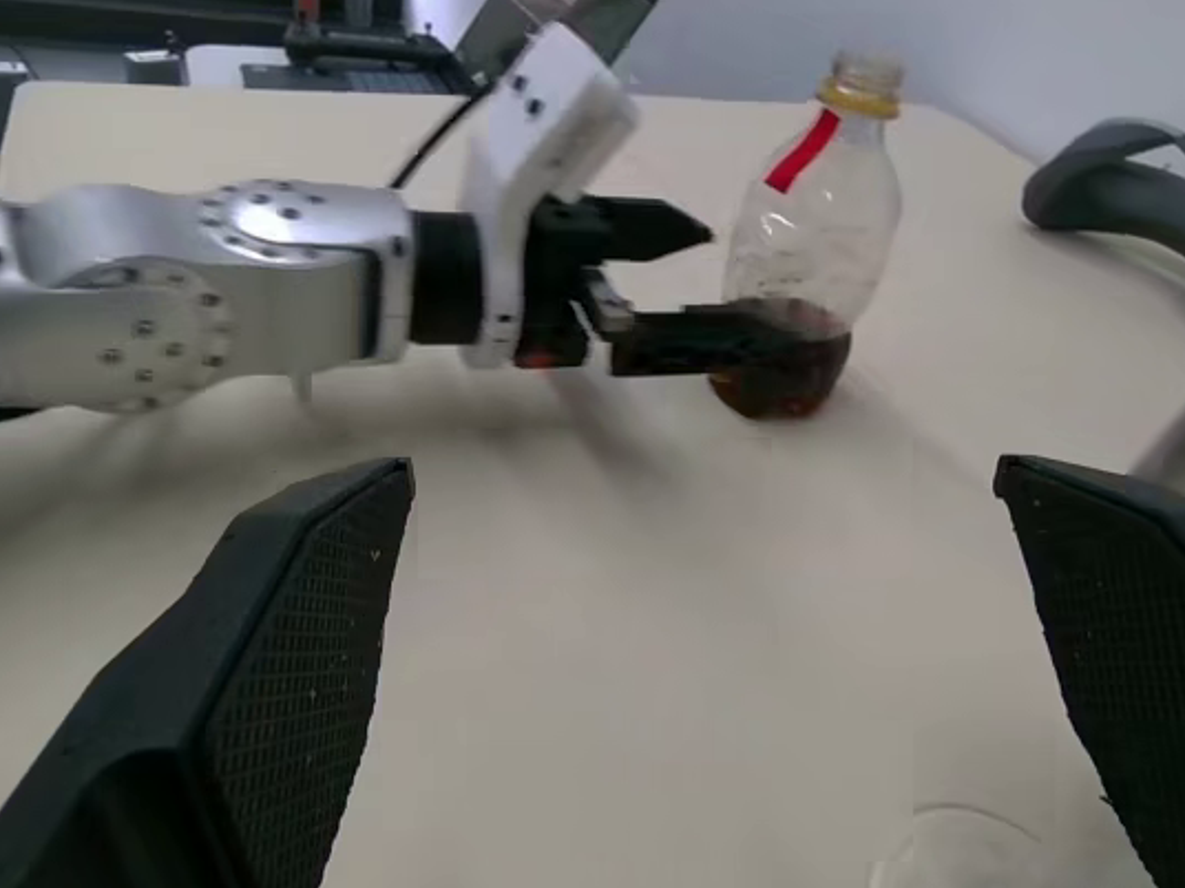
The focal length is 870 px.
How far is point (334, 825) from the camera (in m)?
0.079
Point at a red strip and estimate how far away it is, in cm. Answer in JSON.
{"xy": [779, 180], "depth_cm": 35.4}
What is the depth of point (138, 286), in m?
0.252
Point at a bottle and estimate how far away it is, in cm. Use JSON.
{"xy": [810, 248], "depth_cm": 35.7}
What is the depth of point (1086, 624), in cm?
8.5
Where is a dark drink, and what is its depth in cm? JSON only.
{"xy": [790, 385], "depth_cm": 39.2}
